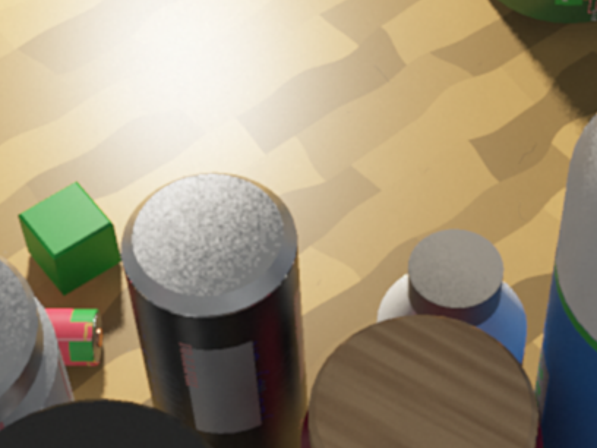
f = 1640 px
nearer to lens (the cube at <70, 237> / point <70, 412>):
point <70, 412>
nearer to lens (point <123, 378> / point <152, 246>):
point <152, 246>
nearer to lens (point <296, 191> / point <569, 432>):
point <569, 432>
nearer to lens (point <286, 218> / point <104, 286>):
point <286, 218>
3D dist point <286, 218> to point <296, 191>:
17 cm
